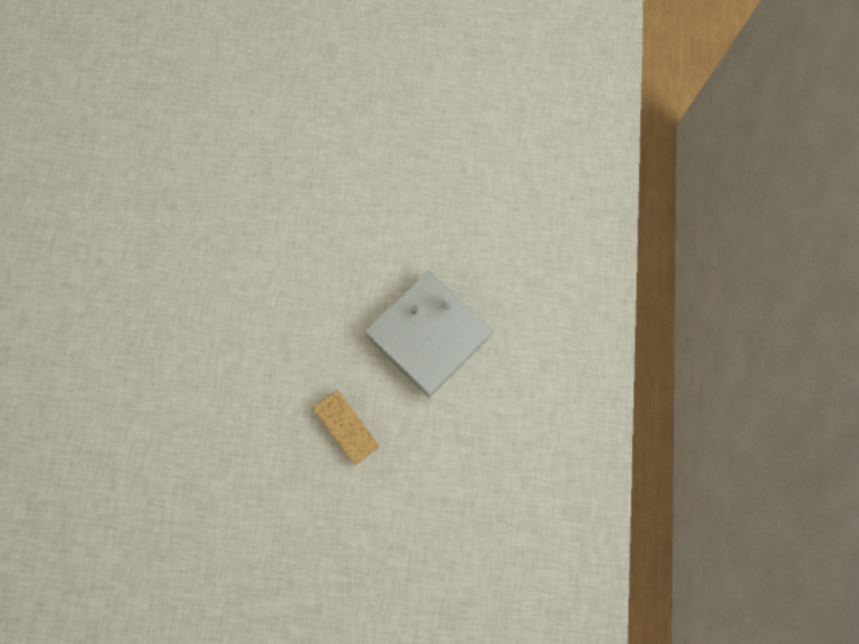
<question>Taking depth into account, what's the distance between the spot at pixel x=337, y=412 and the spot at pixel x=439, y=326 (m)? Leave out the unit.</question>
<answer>0.10</answer>
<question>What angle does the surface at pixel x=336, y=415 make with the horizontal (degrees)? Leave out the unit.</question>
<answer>0</answer>
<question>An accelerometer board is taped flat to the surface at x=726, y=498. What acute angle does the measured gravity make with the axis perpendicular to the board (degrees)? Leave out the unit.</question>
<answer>90</answer>
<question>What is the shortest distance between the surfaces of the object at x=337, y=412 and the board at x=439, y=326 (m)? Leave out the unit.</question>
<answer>0.04</answer>
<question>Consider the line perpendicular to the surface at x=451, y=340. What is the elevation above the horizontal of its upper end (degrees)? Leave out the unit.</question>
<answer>90</answer>
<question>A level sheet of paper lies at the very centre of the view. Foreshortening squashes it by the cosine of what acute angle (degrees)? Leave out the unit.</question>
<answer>16</answer>
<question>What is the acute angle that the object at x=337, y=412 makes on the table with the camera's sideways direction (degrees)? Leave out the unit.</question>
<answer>52</answer>
